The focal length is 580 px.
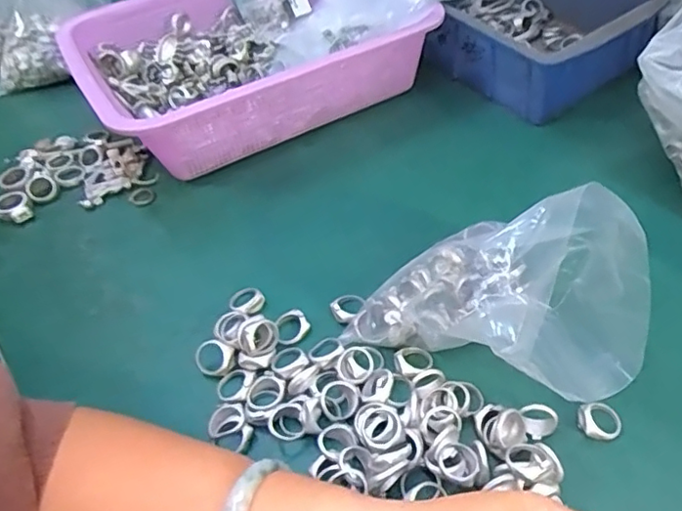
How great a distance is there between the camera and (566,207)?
0.254 meters

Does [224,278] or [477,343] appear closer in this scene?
[477,343]

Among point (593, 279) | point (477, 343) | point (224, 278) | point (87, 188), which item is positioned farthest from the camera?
point (87, 188)

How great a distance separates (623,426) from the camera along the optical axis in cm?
31.3

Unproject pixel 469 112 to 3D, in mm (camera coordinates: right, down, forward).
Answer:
(127, -140, 556)

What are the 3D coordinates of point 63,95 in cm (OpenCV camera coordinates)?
(-27.8, -16.3, 63.6)

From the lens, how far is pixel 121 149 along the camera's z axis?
1.781ft

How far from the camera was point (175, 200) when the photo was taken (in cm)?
50.7

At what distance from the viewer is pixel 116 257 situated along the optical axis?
0.470m

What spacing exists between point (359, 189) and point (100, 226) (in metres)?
0.207

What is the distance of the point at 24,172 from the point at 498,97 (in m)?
0.419

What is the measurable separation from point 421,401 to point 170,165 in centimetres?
28.7

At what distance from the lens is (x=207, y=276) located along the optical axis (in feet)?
1.476

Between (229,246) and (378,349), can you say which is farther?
(229,246)

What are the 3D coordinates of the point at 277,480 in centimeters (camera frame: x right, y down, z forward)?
(-2.8, 10.0, 26.4)

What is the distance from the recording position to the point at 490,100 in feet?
1.764

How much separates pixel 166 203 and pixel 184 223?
1.22 inches

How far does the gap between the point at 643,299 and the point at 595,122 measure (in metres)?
0.283

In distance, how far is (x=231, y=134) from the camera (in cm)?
49.2

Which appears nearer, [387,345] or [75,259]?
[387,345]

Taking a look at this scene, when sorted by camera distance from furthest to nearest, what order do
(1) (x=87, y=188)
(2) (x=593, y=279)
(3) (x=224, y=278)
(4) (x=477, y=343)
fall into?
(1) (x=87, y=188) > (3) (x=224, y=278) > (4) (x=477, y=343) > (2) (x=593, y=279)

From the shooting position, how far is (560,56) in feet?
1.529

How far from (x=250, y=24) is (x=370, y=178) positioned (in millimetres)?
230
